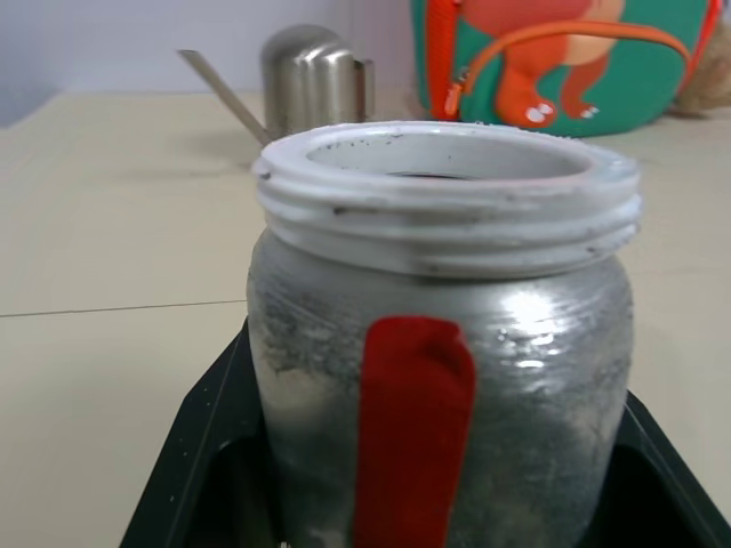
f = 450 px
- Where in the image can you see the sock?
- I can't find the sock in this picture.
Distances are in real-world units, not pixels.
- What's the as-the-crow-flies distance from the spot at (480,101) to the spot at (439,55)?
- 6.3 centimeters
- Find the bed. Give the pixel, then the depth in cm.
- The camera can't see the bed from here.
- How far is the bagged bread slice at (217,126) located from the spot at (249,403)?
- I can't tell, because I don't see any bagged bread slice.
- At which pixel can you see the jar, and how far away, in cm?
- (439,343), 5.9 centimeters
